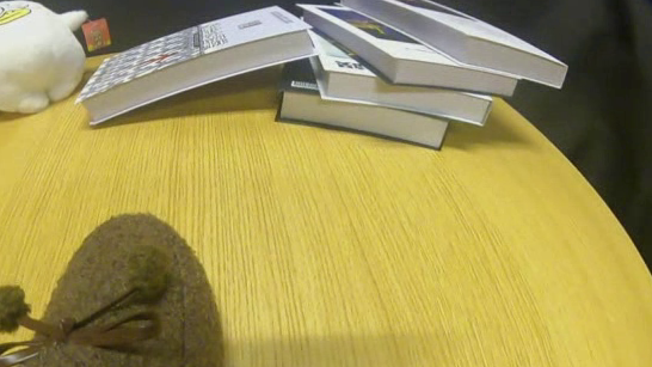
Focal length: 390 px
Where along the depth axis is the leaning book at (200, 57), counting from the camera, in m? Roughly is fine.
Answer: 0.35 m
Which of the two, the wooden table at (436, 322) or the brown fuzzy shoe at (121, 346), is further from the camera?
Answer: The wooden table
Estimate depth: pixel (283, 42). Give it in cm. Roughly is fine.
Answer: 36 cm
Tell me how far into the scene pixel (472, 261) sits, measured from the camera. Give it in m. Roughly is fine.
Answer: 0.28 m
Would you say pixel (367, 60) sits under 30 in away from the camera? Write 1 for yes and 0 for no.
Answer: 1
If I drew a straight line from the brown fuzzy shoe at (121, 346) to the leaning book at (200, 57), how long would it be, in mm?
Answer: 315 mm
